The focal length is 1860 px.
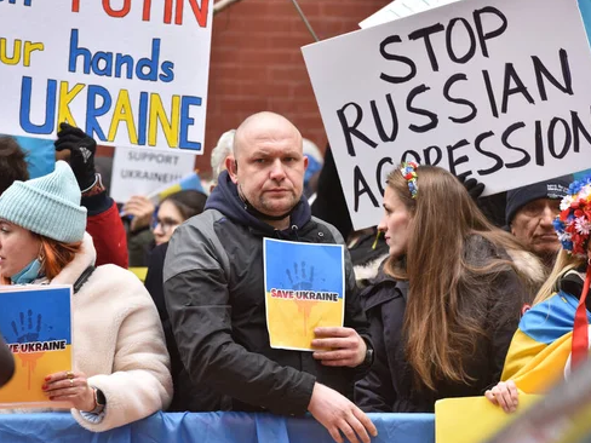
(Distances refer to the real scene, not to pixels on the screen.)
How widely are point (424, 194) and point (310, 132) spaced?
24.0 feet

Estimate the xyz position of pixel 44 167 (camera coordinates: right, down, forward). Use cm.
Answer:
(-125, -27, 924)

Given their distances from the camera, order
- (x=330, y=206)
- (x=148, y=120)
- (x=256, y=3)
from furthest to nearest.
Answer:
(x=256, y=3) → (x=330, y=206) → (x=148, y=120)

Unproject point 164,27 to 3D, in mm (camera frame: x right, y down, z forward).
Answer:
(-546, -808, 7745)

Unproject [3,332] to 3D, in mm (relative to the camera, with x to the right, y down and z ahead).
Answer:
(-882, 334, 5615)

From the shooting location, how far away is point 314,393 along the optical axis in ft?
18.6

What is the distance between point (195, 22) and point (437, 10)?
102 centimetres

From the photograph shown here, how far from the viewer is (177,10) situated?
776cm

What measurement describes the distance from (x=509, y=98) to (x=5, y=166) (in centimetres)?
212

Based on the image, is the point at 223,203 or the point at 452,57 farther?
the point at 452,57

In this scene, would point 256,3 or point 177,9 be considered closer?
point 177,9

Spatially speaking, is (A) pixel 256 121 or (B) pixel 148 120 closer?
(A) pixel 256 121

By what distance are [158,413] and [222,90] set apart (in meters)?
8.59

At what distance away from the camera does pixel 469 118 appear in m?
7.82

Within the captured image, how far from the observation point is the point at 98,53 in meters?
7.63

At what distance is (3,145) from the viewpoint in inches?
311

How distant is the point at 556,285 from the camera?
637 centimetres

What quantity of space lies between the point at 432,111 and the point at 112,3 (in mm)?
1417

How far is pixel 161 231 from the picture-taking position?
34.0ft

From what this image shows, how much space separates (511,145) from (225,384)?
251 centimetres

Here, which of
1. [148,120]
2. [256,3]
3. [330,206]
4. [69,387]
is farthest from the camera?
[256,3]

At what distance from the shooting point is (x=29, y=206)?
5.95m

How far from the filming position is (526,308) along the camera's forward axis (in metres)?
6.43
